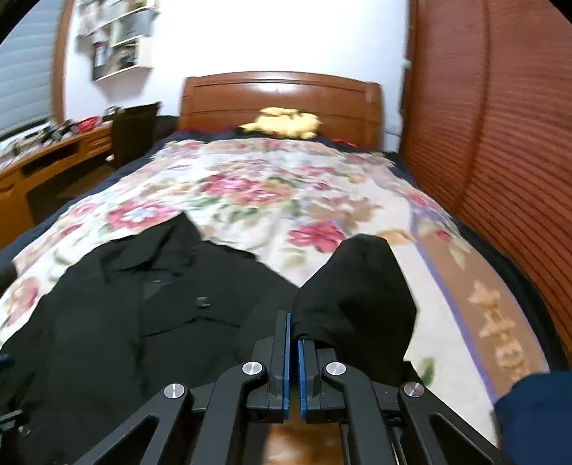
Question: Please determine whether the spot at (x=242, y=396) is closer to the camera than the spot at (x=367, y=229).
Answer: yes

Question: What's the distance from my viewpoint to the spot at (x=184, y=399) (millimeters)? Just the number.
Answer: 56

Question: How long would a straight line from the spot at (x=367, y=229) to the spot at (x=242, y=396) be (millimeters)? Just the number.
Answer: 567

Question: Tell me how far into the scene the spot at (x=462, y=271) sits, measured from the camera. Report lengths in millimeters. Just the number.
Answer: 390

